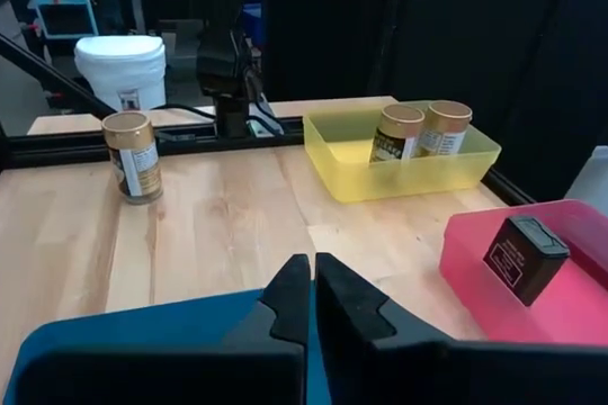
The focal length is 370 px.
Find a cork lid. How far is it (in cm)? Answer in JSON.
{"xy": [401, 117], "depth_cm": 48.5}
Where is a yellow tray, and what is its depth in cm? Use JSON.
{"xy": [358, 180], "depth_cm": 49.5}
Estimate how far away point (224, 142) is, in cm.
61.1
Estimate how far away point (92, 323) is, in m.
0.28
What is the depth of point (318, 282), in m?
0.09
